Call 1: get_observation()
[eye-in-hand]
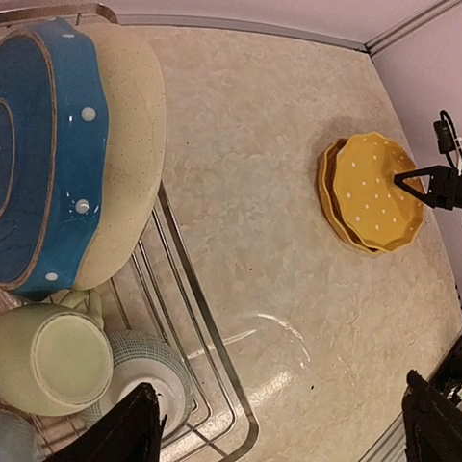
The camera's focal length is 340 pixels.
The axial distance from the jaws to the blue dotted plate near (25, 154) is 8.8 cm.
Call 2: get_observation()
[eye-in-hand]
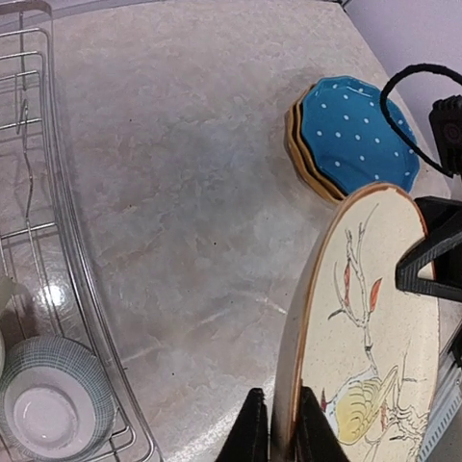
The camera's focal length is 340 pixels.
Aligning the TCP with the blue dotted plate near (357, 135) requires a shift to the right.
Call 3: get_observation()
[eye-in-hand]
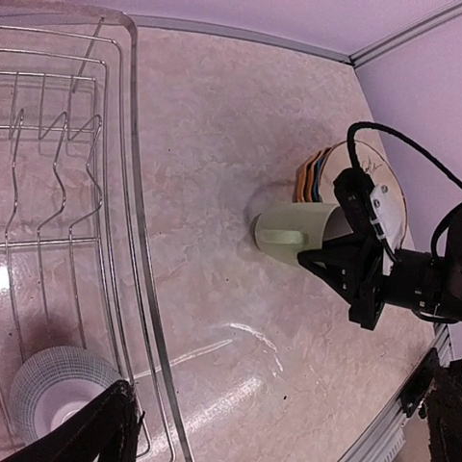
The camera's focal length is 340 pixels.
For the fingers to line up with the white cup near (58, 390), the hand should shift 15.7 cm to the left.
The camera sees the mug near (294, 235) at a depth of 37.3 cm.
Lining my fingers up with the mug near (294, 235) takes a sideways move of 2.0 cm to the right.
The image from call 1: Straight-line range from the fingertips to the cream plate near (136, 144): 14.6 cm.
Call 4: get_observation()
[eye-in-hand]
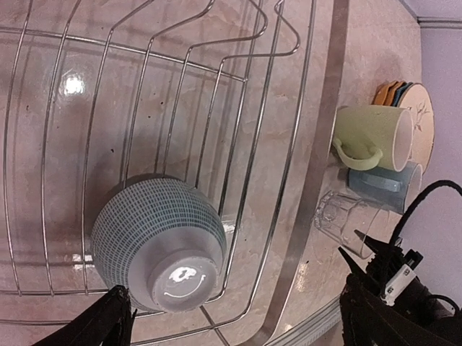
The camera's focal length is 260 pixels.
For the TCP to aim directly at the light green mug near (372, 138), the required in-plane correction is 16.7 cm to the right and 0.6 cm up.
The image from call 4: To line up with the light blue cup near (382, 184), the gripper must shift right.
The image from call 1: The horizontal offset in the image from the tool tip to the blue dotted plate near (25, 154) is 13.7 cm to the left.
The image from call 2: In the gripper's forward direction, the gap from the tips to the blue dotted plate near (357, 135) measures 40.6 cm.
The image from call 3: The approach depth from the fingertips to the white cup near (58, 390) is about 5.9 cm.
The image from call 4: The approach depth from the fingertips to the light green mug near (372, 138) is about 19.8 cm.
